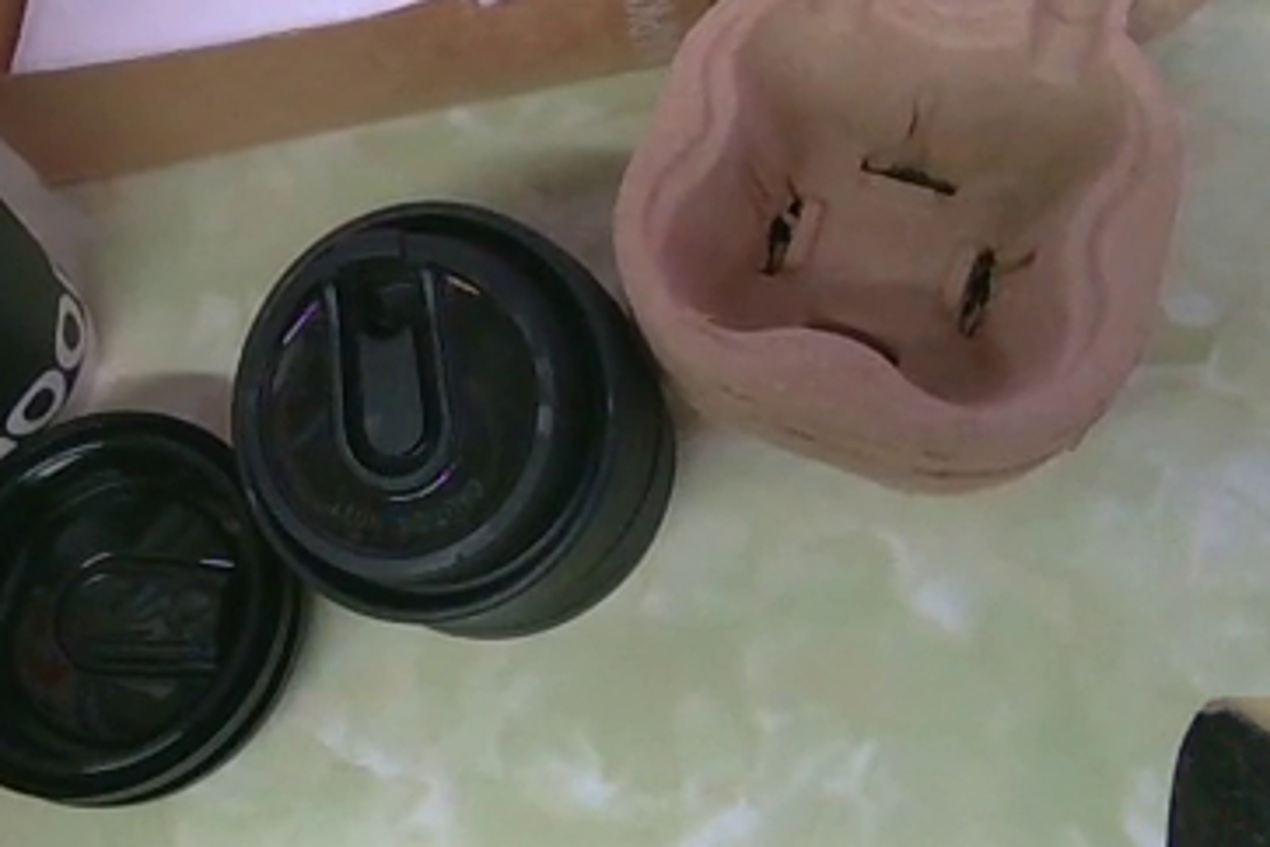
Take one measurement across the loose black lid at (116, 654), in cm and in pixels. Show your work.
Actual span ~ 9.0 cm
Edges: (14, 456), (184, 786)
Span in pixels = sqrt((184 - 14)**2 + (786 - 456)**2) = 371 px
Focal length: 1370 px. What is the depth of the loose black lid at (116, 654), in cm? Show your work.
Distance from the camera = focal length * actual span / span in pixels = 1370 * 9.0 / 371 = 33.2 cm
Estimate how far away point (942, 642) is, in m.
0.304
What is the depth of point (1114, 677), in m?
0.294
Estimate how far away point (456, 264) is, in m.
0.281
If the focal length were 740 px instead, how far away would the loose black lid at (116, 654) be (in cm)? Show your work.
Distance from the camera = focal length * actual span / span in pixels = 740 * 9.0 / 371 = 18.0 cm
